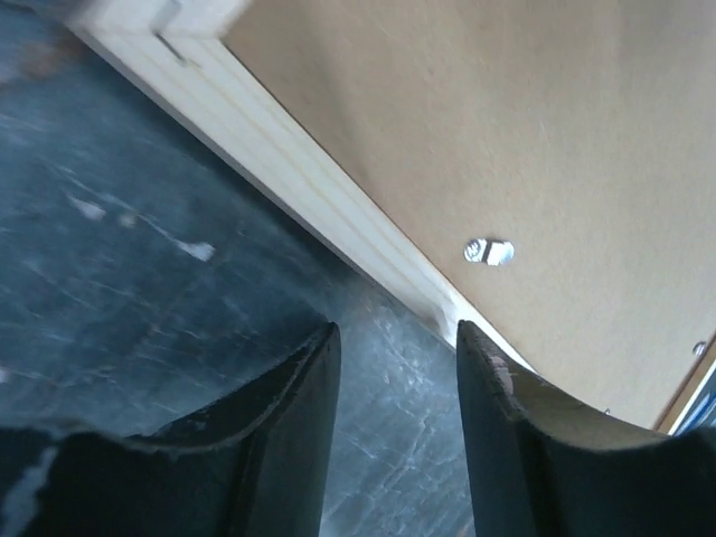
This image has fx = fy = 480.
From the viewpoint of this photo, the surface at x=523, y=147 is 16cm away.
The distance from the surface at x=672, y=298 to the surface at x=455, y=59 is 24cm.
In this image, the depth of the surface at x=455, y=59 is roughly 13cm.
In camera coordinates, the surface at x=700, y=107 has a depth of 22cm.
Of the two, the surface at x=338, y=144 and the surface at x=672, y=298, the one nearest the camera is the surface at x=338, y=144.
